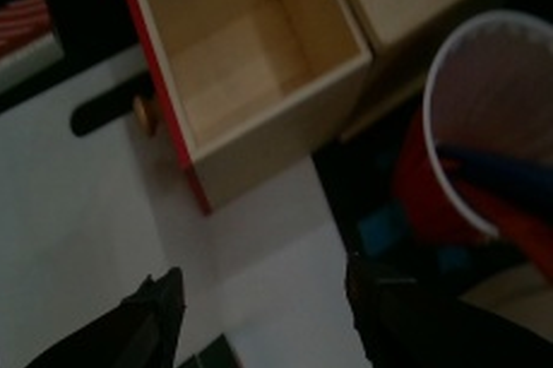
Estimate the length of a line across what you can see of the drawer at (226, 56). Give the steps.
Actual size ≈ 12.5 cm
Edges: (157, 87), (348, 2)
Apparent size = √((348 − 157)² + (87 − 2)²) = 209 px
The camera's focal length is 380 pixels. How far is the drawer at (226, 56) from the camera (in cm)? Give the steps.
Depth = focal length × actual size / apparent size = 380 × 12.5 / 209 = 22.7 cm
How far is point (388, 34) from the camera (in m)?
0.219
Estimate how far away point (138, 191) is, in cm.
30.7
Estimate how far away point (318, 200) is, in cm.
30.5
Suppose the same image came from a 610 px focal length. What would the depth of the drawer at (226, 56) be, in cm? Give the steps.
Depth = focal length × actual size / apparent size = 610 × 12.5 / 209 = 36.5 cm
